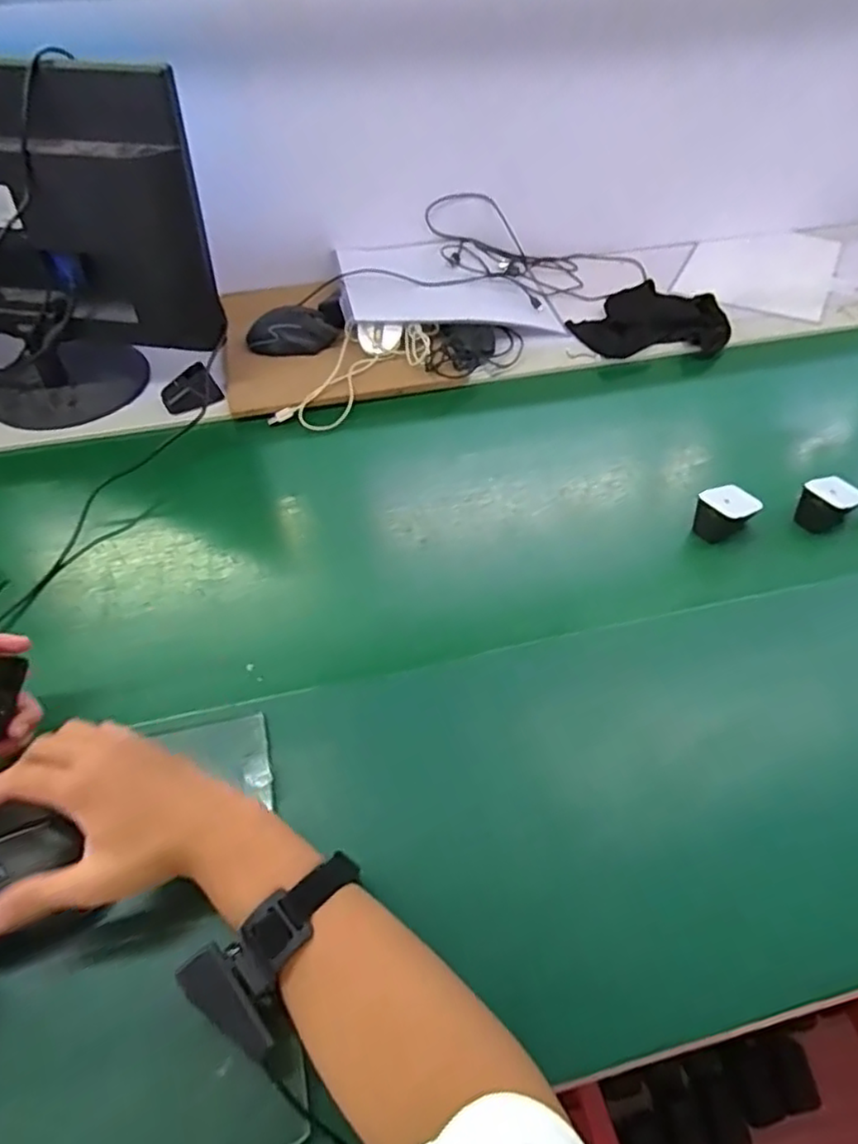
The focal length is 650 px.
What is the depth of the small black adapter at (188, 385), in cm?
78.7
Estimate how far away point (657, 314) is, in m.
0.874
